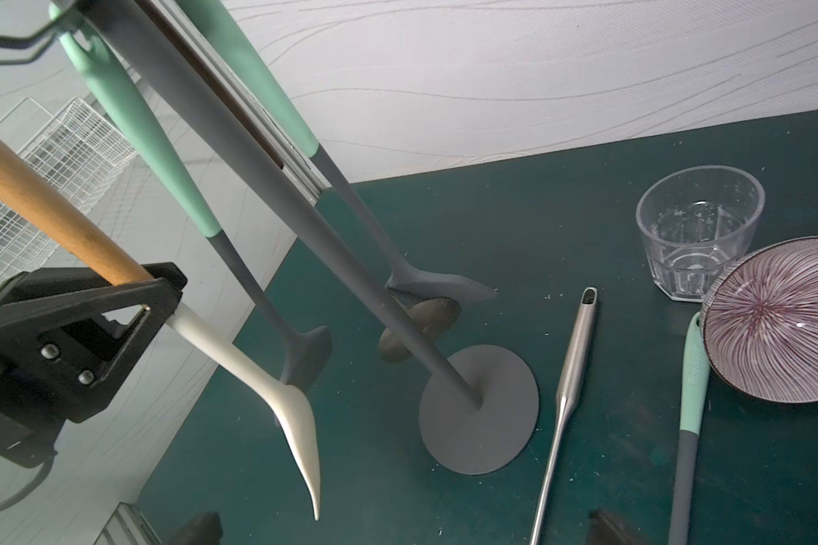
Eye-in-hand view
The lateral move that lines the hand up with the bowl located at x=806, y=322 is 11.3 inches to the right.
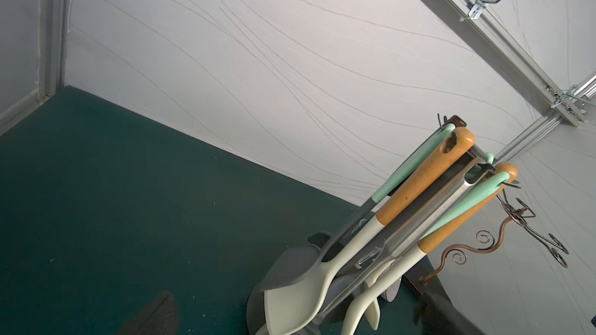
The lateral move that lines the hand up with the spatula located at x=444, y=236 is 6.4 inches to the right.
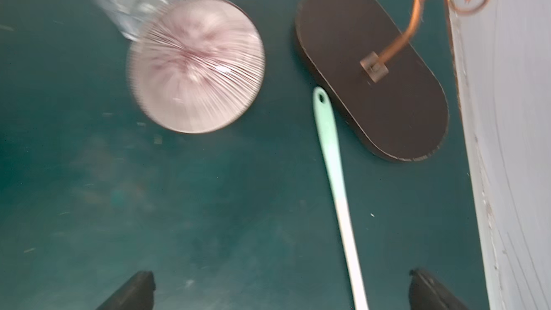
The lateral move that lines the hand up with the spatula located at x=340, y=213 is 2.4 inches to the right.
